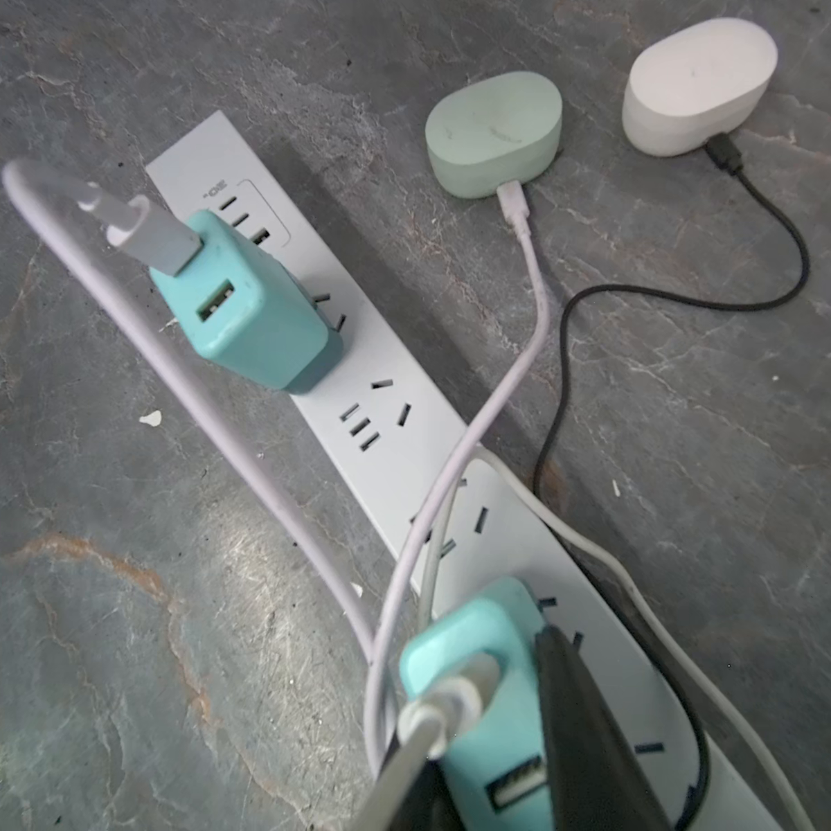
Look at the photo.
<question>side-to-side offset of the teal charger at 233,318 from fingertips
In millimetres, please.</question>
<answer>67 millimetres left or so.</answer>
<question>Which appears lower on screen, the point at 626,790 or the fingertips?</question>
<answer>The point at 626,790 is lower in the frame.</answer>
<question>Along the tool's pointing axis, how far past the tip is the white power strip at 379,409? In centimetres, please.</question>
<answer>Looks like 9 centimetres.</answer>
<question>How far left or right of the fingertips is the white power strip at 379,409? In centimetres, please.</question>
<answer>Best guess: 3 centimetres left.</answer>
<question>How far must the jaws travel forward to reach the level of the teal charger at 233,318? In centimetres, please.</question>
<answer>I'd say 7 centimetres.</answer>
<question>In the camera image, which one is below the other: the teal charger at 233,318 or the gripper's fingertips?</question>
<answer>The gripper's fingertips appear below the teal charger at 233,318 in the camera image.</answer>
